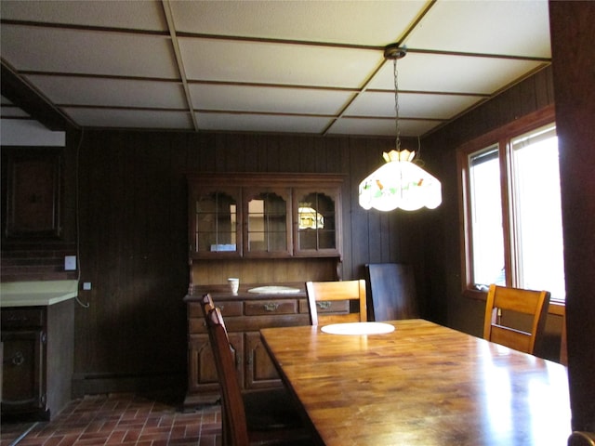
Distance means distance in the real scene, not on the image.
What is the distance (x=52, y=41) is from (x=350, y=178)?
267 cm

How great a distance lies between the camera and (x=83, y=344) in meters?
3.44

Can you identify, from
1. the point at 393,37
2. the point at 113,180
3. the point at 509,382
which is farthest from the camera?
the point at 113,180

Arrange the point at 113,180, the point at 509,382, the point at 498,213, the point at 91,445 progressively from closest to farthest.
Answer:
the point at 509,382
the point at 91,445
the point at 498,213
the point at 113,180

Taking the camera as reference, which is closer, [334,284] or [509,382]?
[509,382]

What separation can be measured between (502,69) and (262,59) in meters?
1.53

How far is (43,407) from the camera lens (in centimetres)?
280

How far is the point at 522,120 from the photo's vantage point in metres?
2.63

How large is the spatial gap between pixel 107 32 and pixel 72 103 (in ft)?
4.04

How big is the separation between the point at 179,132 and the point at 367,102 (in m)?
1.80

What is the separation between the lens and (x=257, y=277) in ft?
12.1

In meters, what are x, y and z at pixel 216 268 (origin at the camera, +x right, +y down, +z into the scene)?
(-0.77, 0.44, 3.64)

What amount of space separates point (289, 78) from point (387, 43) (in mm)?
709

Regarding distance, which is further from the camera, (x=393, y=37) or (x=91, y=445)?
(x=91, y=445)

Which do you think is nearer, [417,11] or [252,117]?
[417,11]

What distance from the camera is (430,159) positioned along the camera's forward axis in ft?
12.7

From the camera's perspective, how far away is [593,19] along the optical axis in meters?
0.38

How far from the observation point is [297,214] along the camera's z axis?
11.6ft

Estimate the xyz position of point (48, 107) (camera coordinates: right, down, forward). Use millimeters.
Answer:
(-1929, -898, 2965)

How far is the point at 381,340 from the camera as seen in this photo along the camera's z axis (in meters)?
1.87

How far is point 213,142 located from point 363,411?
10.3 feet

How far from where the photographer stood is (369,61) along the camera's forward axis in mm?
2326

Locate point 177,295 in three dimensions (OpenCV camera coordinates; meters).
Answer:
(-1.12, 0.67, 3.55)
